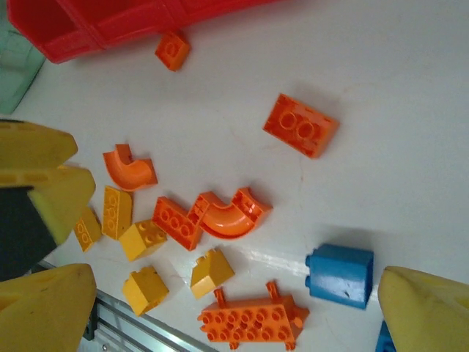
**Question:** Relative to the gripper, which way, left or right in the camera view, is the small orange brick @ column 173, row 49's sideways misalignment?
**Answer:** Left.

**Question:** Suppose you tipped the photo onto its side so its top edge faced right. Which of the curved orange arch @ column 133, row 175 or the small orange brick @ column 173, row 49 would sit nearer the left edge?
**Answer:** The curved orange arch.

**Question:** Facing the same way as the lens, would the curved orange arch be off to your right or left?
**Answer:** Left.

**Question:** Does the curved orange arch fall inside the right half of the frame?
**Answer:** No.

